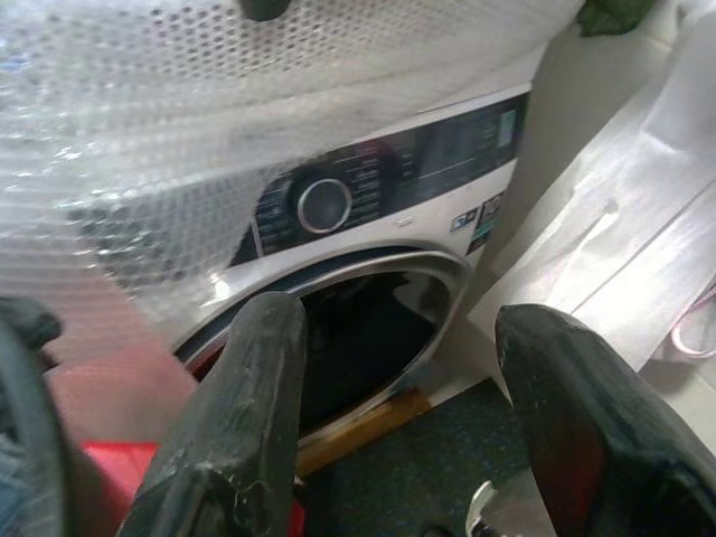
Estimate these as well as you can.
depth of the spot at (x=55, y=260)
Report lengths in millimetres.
230 millimetres

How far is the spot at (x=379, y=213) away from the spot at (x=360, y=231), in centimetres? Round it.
3 centimetres

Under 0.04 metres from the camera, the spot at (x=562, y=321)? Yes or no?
No

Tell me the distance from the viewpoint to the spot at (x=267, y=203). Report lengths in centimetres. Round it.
36 centimetres

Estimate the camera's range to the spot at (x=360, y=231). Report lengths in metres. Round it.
0.46 metres

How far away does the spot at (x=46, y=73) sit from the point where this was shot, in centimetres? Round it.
21 centimetres

